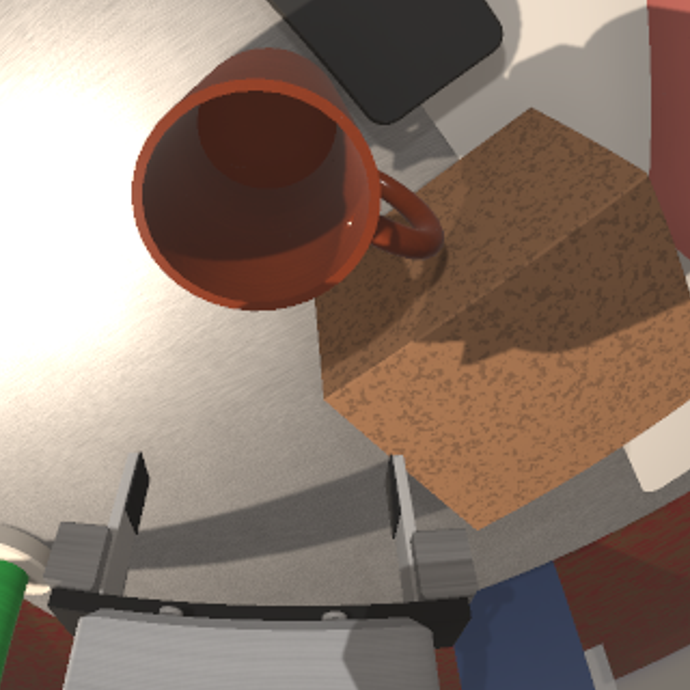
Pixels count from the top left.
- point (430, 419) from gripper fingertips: 7.0 cm
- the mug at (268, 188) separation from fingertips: 13.3 cm
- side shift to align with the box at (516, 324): 8.1 cm right
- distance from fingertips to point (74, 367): 18.9 cm
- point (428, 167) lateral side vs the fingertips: Right
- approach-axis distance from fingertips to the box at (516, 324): 3.8 cm
